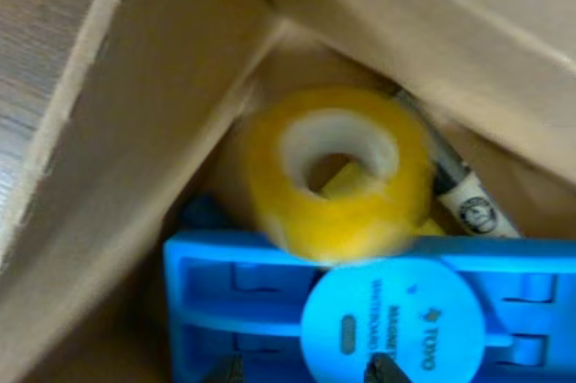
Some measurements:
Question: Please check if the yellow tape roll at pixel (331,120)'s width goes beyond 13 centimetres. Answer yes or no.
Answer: no

